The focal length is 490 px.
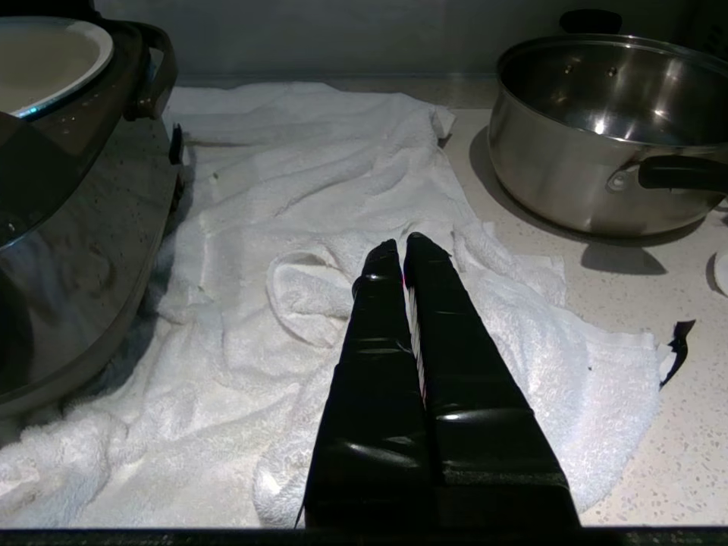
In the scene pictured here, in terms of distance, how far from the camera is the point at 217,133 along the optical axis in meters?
0.577

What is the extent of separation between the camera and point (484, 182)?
0.532 m

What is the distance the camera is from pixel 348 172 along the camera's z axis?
0.516m

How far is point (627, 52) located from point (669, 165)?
269mm

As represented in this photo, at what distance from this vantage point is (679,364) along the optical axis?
0.365 metres

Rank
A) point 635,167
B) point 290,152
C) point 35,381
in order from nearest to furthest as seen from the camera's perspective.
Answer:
point 35,381
point 635,167
point 290,152

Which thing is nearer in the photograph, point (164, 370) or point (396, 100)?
point (164, 370)

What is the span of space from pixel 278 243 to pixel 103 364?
177mm

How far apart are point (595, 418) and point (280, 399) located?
21.0cm

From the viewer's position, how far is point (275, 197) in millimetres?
482

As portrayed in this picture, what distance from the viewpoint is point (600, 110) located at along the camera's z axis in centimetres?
55.8

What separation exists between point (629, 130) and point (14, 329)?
592 millimetres

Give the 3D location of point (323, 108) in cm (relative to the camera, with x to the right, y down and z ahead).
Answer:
(-5.0, -20.2, 60.1)

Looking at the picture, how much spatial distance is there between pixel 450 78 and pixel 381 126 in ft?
0.508

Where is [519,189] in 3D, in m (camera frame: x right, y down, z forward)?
(0.152, -0.082, 0.478)

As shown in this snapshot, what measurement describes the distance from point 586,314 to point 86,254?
36.3cm

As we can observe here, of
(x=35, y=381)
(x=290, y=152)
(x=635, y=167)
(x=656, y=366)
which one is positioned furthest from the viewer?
(x=290, y=152)

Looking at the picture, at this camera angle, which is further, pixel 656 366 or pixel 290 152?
pixel 290 152

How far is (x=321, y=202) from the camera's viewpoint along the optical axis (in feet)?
1.598

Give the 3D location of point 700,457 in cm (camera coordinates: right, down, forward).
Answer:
(22.1, 12.1, 31.4)

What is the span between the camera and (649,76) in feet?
1.744

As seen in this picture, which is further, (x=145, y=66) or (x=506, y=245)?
(x=506, y=245)

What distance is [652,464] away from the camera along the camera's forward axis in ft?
1.020
